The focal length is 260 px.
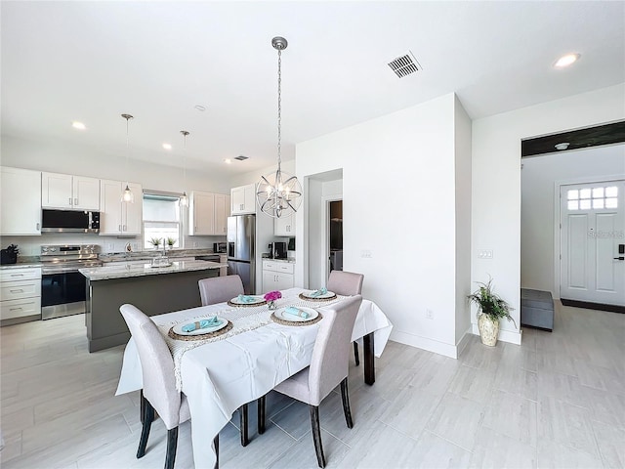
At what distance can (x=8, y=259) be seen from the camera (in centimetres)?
397

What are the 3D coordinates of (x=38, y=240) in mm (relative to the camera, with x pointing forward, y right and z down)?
(4543, -4722, 109)

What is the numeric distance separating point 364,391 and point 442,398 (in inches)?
25.3

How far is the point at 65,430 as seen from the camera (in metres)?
1.85

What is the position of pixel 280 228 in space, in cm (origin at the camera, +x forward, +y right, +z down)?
(543, -65, -13)

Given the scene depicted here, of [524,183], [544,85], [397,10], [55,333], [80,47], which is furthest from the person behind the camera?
[524,183]

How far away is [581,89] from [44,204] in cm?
753

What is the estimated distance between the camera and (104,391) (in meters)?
2.32

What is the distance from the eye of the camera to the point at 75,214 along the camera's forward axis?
181 inches

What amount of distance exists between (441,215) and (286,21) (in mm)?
2387

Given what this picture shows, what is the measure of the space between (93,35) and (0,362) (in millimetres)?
3374

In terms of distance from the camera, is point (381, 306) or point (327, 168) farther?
point (327, 168)

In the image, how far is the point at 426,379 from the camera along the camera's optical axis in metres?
2.50

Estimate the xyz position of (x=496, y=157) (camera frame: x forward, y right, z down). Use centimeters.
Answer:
(343, 240, -100)

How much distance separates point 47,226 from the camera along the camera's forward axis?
4.34m

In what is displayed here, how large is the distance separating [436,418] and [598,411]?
126 cm

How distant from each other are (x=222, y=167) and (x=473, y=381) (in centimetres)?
607

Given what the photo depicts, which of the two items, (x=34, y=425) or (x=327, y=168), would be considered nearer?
(x=34, y=425)

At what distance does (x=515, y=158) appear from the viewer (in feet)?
10.9

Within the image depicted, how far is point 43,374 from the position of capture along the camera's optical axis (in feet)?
8.42

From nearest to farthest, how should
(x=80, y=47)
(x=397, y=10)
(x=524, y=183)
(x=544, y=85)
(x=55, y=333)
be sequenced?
(x=397, y=10) < (x=80, y=47) < (x=544, y=85) < (x=55, y=333) < (x=524, y=183)

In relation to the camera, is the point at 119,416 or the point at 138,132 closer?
the point at 119,416

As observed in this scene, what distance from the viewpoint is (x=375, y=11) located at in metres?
1.87
